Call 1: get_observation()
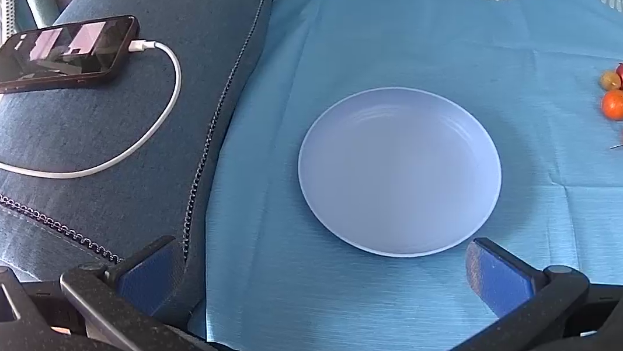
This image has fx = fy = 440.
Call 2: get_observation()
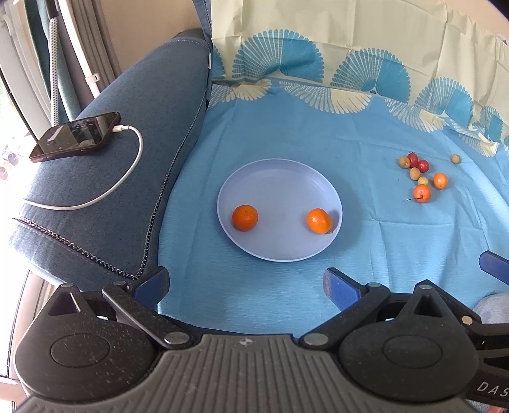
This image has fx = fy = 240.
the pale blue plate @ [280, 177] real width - 200 millimetres
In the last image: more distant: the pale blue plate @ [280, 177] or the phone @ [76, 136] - the pale blue plate
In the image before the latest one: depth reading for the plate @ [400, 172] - 432 millimetres
